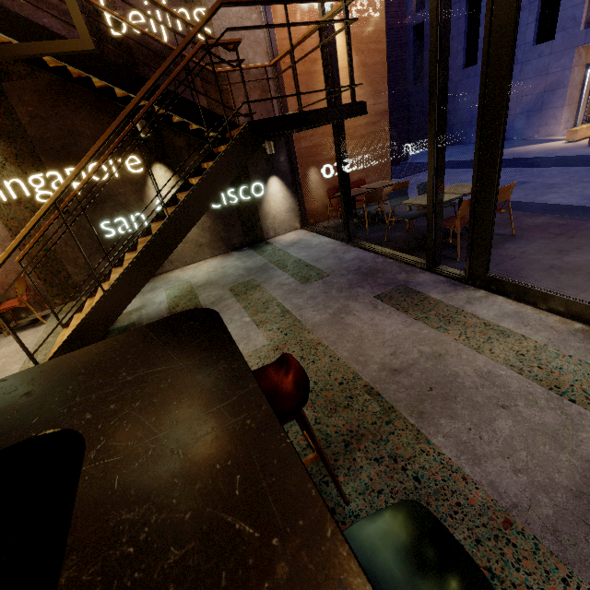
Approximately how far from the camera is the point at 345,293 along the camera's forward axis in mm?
4109

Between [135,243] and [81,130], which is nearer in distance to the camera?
[135,243]

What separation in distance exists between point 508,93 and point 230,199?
5141 mm

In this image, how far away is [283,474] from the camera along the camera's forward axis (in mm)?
804

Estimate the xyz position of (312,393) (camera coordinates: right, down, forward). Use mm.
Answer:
(160, 874, 2627)

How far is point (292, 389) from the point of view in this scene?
57.6 inches

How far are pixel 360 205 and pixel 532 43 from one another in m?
16.5

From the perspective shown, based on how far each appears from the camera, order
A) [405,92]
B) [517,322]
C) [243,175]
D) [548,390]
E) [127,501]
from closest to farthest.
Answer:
[127,501] < [548,390] < [517,322] < [243,175] < [405,92]

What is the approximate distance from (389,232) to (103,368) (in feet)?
18.4

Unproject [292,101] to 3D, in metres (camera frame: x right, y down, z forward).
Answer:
(-0.05, -4.20, 6.41)

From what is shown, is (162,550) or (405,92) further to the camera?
(405,92)

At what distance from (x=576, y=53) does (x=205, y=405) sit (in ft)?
73.2

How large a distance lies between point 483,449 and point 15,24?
6.35 meters

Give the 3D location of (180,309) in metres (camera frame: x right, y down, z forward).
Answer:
(-1.82, 0.23, 4.69)

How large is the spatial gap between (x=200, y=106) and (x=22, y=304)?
4.46 m

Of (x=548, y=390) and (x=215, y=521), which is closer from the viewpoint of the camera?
(x=215, y=521)

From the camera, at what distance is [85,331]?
3.54 metres

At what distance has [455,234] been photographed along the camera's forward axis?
5.23 metres

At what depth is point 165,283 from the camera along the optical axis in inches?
231

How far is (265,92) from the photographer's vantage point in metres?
6.12

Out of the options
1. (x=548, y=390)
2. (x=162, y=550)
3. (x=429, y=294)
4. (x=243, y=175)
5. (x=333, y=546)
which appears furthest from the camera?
(x=243, y=175)

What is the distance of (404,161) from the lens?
59.3ft

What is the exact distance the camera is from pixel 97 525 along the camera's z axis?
0.78m
